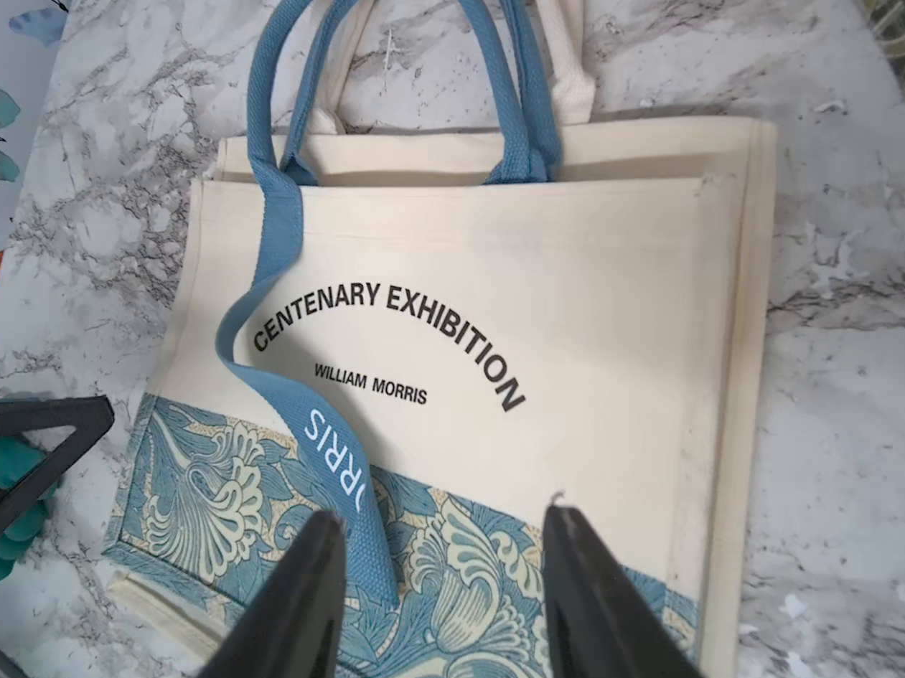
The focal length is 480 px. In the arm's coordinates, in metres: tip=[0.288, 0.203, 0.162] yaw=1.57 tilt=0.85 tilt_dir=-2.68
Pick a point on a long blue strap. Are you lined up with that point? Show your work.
Long blue strap: pixel (328, 458)
Where the gripper would land, going straight down: (578, 472)
Error right in the picture ≈ -0.129 m
Error up in the picture ≈ 0.000 m
Picture right, in the arm's axes = (cos(yaw), sin(yaw)) = (cos(1.57), sin(1.57)) = (0.001, 1.000)
Picture up, in the arm's axes = (-sin(yaw), cos(yaw)) = (-1.000, 0.001)
Move = error right · picture right + error up · picture up = -0.129 · (0.001, 1.000) + 0.000 · (-1.000, 0.001) = (0.000, -0.129) m
Target = tip + move = (0.288, 0.203) + (0.000, -0.129) = (0.288, 0.074) m
Distance to move = √(0.000² + (-0.129)²) = 0.129 m
Lined up (within 0.02 m)? 0.129 ≥ 0.02, so no
